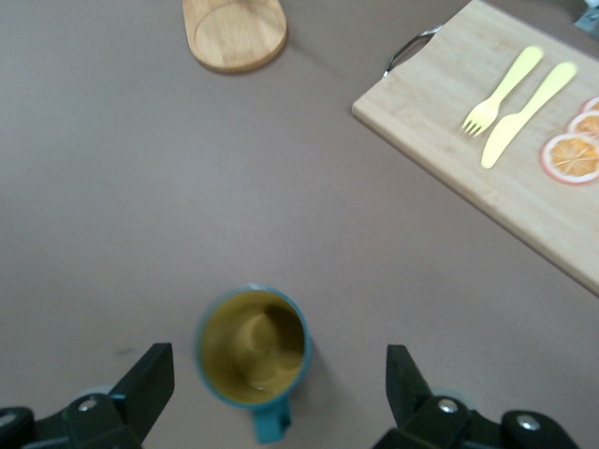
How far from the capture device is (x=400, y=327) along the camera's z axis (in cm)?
34.3

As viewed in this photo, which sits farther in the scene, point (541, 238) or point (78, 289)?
point (78, 289)

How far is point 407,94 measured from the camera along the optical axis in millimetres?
426

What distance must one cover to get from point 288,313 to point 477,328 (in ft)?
0.585

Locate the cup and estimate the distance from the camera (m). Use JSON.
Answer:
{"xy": [253, 347], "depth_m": 0.346}

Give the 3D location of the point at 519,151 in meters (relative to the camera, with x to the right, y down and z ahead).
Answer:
(0.232, -0.083, 0.384)

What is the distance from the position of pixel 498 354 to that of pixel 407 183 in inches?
7.46

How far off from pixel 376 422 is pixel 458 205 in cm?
23.0

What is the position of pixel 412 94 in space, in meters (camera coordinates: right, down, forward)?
(0.129, -0.157, 0.425)

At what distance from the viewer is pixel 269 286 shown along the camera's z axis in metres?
0.367

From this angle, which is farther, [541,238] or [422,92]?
[422,92]

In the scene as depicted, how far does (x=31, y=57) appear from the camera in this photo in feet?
1.712

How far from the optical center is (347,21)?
0.500 metres

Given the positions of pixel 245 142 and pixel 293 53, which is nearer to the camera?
pixel 245 142

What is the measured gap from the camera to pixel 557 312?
1.105ft

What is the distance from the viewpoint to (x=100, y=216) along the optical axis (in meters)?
0.414

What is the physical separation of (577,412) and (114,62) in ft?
2.175

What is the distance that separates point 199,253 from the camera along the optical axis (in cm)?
38.7
